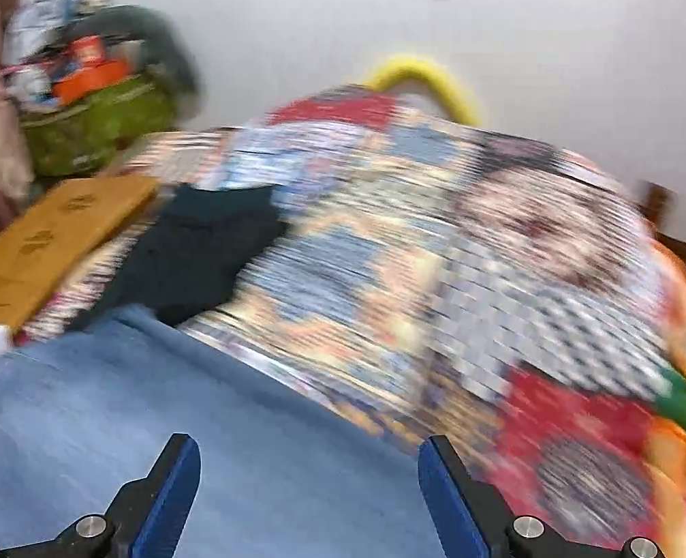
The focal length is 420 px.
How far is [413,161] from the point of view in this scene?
60.4 centimetres

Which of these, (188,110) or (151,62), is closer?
(151,62)

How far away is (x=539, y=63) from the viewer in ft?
3.770

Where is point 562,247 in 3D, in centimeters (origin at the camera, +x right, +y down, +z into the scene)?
(24.1, -4.1, 41.9)

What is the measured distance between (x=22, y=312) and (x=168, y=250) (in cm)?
28.5

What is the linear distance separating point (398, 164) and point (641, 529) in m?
0.532

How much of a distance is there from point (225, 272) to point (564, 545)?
338mm

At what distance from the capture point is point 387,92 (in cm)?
137.6

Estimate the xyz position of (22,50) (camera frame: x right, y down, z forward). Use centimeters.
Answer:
(-134.2, -108.2, 124.3)

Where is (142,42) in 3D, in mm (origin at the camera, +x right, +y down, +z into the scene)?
(-722, -930, 1287)

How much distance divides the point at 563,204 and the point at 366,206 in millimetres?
248

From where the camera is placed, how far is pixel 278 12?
1286 millimetres

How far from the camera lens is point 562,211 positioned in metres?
0.461

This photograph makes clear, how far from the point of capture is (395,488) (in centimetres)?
21.5

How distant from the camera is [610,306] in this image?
1.212ft

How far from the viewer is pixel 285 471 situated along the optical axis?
0.218m

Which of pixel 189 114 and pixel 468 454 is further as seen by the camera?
pixel 189 114

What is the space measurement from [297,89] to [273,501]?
60.10 inches

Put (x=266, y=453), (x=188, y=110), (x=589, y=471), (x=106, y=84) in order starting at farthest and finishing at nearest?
(x=188, y=110) > (x=106, y=84) > (x=589, y=471) > (x=266, y=453)

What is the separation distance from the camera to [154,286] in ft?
1.379

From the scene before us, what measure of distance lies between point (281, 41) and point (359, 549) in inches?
61.63

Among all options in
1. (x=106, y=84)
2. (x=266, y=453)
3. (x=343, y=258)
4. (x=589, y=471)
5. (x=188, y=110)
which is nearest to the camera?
(x=266, y=453)

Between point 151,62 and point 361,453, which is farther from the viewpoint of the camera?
point 151,62
